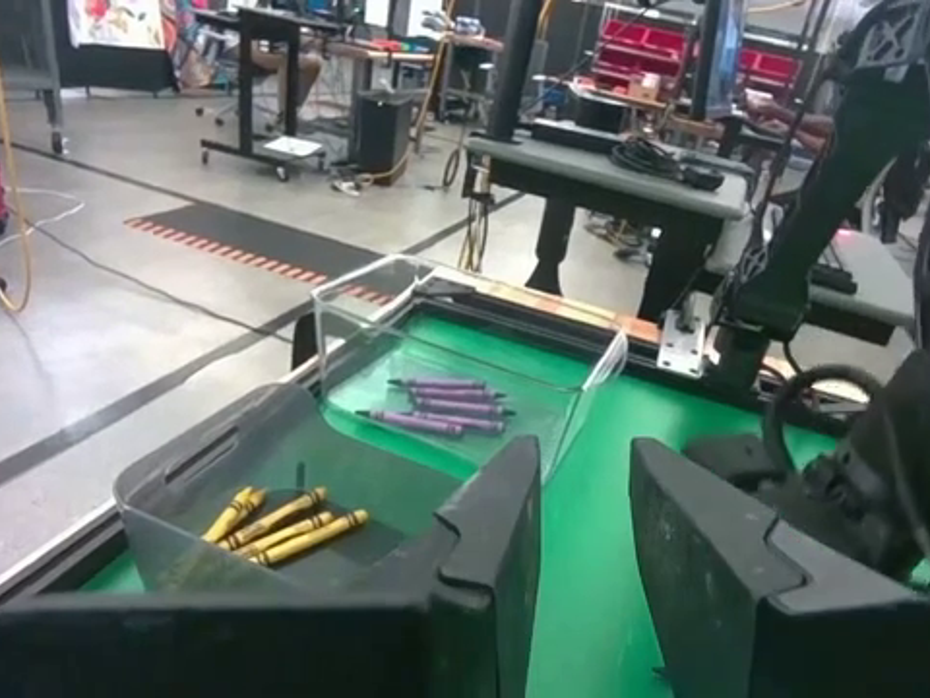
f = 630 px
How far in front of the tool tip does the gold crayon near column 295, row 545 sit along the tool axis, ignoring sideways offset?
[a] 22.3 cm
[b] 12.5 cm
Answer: a
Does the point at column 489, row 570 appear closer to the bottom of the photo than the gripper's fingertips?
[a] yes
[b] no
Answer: a
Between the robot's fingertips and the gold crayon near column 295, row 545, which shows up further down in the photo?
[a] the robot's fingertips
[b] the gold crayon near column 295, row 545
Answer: b
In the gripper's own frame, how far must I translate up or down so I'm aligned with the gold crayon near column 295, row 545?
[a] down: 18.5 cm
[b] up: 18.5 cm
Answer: a
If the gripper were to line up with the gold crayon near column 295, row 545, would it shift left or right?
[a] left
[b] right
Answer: a
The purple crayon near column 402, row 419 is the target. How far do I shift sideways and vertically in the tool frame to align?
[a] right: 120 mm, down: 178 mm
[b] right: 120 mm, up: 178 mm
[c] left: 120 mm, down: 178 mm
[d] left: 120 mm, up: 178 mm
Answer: c
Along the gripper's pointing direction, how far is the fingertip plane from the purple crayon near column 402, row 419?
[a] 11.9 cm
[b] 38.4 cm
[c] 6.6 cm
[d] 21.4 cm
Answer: b
